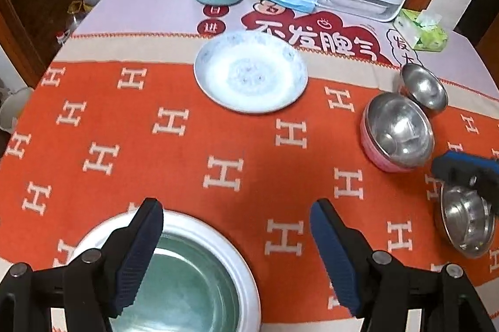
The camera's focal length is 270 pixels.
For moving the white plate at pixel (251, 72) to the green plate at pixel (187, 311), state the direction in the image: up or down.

down

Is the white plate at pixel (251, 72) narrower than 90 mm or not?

No

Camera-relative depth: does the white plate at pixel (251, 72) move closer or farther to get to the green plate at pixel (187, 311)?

closer

